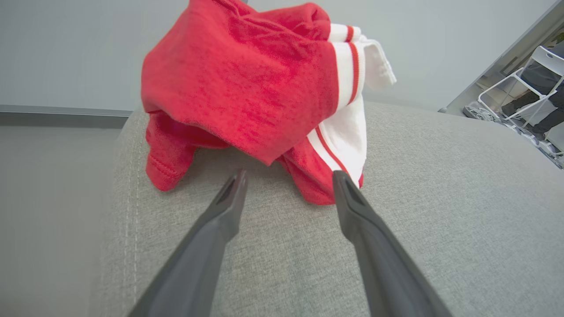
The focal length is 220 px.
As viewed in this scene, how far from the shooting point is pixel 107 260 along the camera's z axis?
147 mm

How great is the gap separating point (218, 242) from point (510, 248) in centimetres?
29.8

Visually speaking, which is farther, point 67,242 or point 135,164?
point 67,242

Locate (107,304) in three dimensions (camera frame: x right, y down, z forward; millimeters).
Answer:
(-111, 93, 131)

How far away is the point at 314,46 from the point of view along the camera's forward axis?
0.362ft

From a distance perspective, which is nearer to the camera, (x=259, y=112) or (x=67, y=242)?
(x=259, y=112)

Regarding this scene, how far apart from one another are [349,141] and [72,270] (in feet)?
1.610

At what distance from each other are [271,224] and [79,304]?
0.406m

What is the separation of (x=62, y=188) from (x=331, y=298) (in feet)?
1.824

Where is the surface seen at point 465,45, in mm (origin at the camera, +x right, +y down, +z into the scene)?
(585, -357, 664)

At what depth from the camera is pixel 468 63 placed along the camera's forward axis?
2.413 ft

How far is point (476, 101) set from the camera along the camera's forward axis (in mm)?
2036

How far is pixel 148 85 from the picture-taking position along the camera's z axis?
11.7 cm

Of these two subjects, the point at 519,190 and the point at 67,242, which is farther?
the point at 67,242

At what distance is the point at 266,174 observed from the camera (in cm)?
17.9

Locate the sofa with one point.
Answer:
[396,229]

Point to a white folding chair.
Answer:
[529,83]

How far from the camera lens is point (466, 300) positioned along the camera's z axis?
15.4 centimetres

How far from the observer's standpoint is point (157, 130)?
0.144 meters
